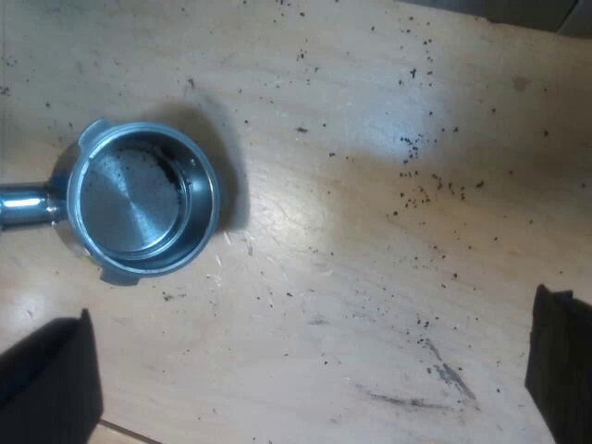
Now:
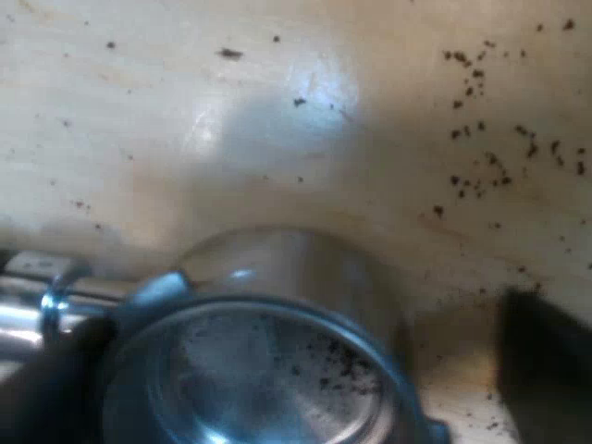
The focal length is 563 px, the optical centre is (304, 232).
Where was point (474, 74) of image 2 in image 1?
[414, 148]
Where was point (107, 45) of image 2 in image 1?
[244, 122]
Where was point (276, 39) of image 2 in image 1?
[324, 125]
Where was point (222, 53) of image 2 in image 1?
[298, 129]
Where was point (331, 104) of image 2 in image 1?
[347, 157]
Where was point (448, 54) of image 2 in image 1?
[402, 138]
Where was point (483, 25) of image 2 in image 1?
[418, 126]
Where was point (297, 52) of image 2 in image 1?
[333, 131]
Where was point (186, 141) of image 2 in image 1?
[275, 170]
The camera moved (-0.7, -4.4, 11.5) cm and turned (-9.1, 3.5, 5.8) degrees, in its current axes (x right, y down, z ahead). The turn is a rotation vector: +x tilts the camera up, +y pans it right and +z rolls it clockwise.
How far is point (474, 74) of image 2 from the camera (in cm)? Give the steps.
In image 1: (414, 148)
Lens distortion: small
Corrected for the turn = (414, 148) rotated by (9.1, -3.5, -5.8) degrees = (368, 46)
Parallax in x = 368 - 474 = -106 px
Pixels from centre = 368 - 304 = 64 px
Depth = (focal length * move right - pixels from centre * move ahead) / parallax = (563 * (-0.7) - 64 * 11.5) / (-106) = (-394.1 - 736) / (-106) = -1130.1 / (-106) = 10.7 cm
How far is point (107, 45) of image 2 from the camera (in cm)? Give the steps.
In image 1: (244, 122)
Lens distortion: small
Corrected for the turn = (244, 122) rotated by (9.1, -3.5, -5.8) degrees = (189, 33)
Parallax in x = 189 - 107 = 82 px
Pixels from centre = 189 - 304 = -115 px
Depth = (focal length * move right - pixels from centre * move ahead) / parallax = (563 * (-0.7) - (-115) * 11.5) / 82 = (-394.1 - (-1322.5)) / 82 = 928.4 / 82 = 11.3 cm
